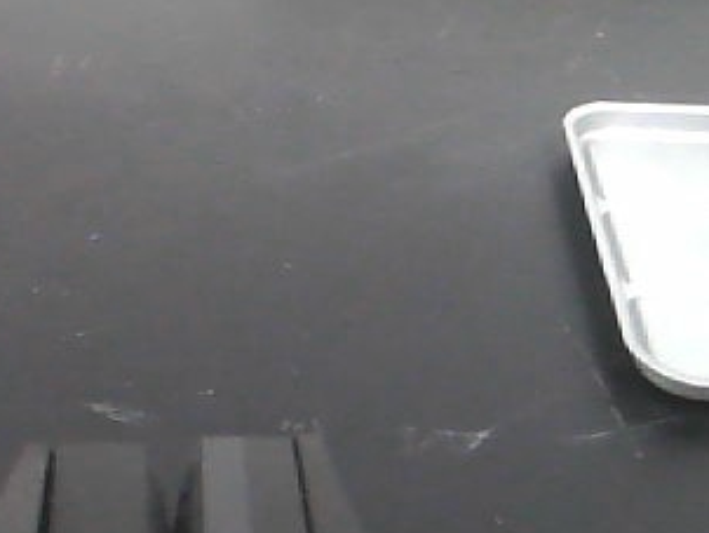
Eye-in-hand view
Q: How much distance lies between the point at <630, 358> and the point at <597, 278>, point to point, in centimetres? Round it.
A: 4
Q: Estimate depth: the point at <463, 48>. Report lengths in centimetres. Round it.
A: 50
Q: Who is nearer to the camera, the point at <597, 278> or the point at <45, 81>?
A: point at <597, 278>
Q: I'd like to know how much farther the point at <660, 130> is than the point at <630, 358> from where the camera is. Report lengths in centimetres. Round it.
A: 9
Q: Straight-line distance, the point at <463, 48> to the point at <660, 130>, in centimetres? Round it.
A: 10
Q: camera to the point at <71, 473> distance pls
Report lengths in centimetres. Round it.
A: 10
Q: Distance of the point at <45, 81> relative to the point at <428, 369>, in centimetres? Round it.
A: 22
